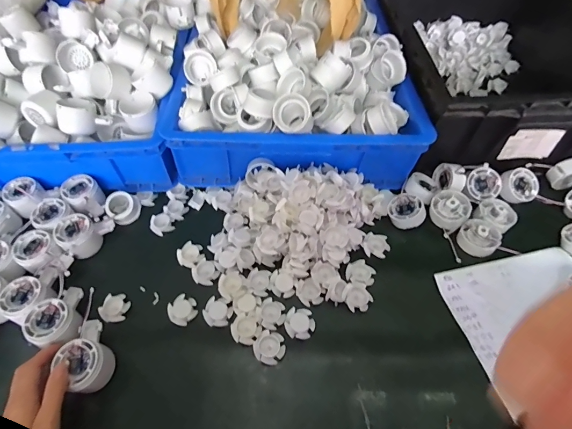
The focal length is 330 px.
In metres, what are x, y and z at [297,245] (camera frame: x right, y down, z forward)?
(0.016, 0.043, 0.465)

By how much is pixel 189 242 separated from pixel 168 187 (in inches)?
5.02

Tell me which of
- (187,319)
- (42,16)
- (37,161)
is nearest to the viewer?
(187,319)

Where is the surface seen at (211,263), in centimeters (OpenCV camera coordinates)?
(-11.6, 7.6, 50.6)

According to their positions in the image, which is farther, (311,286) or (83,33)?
(83,33)

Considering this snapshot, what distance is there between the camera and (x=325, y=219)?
1.672 feet

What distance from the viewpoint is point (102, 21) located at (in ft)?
1.994

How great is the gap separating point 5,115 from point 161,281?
0.377 m

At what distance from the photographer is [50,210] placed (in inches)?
20.12

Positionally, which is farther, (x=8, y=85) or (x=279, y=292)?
(x=8, y=85)

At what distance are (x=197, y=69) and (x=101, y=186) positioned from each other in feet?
0.876

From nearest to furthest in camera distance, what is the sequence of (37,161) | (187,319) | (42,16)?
1. (187,319)
2. (37,161)
3. (42,16)

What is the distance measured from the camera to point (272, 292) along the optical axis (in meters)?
0.488

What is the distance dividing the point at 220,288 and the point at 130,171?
26.3 cm

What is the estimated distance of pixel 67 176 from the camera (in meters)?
0.546

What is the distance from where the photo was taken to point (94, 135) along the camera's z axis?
0.554 meters

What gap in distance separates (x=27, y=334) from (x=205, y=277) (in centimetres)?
23.5

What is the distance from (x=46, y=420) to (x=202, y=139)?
1.293 ft

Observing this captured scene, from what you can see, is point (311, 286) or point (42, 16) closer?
point (311, 286)

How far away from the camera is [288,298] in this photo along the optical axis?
1.606 ft

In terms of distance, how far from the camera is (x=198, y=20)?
26.93 inches

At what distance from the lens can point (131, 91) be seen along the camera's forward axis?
558 mm

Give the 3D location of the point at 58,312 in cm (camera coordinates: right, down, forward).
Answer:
(-30.1, 13.0, 42.0)
